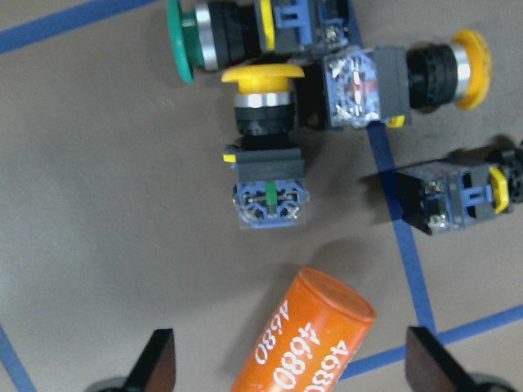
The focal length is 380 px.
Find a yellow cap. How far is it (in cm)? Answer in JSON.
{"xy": [267, 77], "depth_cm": 16.6}
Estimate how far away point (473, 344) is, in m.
0.239
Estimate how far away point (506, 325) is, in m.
0.238
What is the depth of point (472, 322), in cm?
23.6
